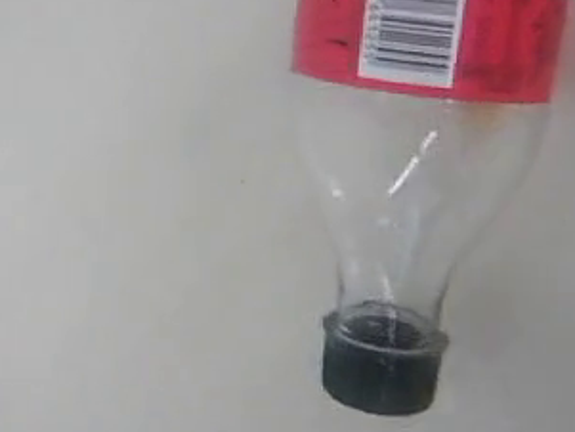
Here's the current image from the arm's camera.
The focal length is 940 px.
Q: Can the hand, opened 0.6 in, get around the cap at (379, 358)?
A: No.
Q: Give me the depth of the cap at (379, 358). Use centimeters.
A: About 23 cm.
